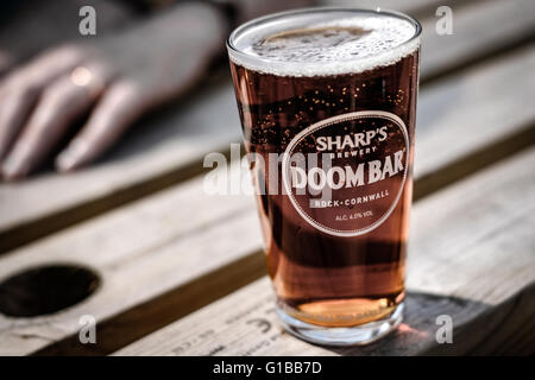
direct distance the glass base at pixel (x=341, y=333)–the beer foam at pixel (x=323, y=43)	0.139 m
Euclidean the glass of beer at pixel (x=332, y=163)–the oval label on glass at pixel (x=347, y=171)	0.008 m
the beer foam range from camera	0.468 m
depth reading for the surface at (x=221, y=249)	0.547 m
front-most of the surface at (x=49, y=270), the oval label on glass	The oval label on glass
